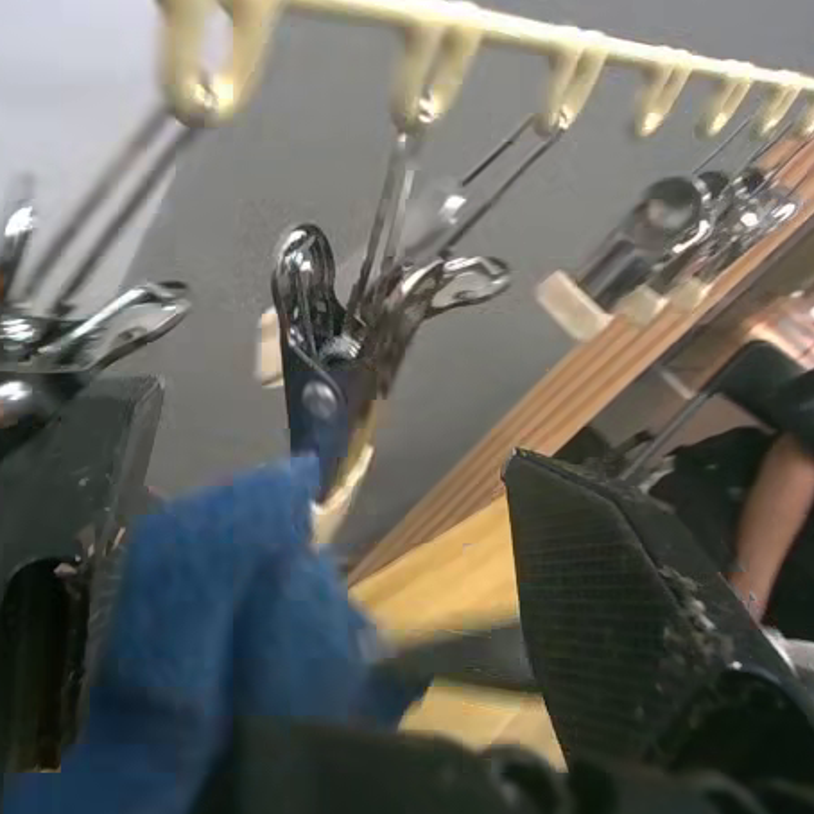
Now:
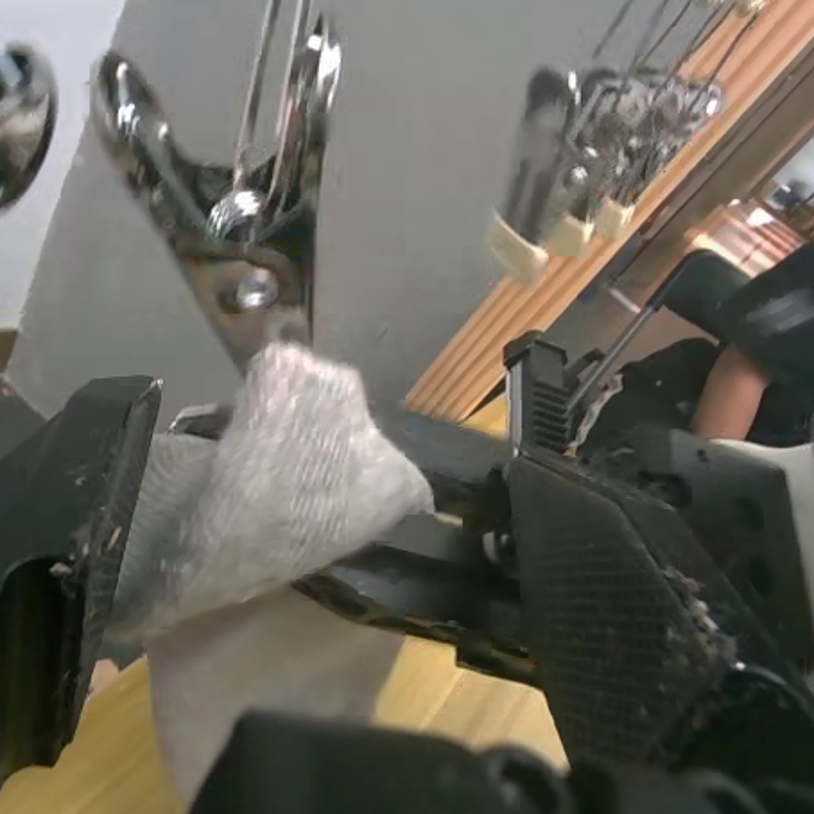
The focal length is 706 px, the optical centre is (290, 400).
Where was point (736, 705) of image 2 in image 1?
on the gripper
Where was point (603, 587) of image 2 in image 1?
on the gripper
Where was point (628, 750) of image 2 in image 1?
on the gripper
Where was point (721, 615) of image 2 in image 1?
on the gripper
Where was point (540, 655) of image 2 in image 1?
on the gripper
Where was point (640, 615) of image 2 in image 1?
on the gripper
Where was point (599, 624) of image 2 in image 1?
on the gripper
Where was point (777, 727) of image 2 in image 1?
on the gripper
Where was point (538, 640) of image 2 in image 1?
on the gripper
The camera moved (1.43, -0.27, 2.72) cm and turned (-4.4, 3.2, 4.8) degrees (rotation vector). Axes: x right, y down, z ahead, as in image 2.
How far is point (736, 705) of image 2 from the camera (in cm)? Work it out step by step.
Same point in image 1: it moves with the camera, so can't triangulate
Depth by eye ≈ 6.2 cm
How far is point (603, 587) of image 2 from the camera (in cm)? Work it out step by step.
Same point in image 1: it moves with the camera, so can't triangulate
Depth by eye ≈ 7.8 cm
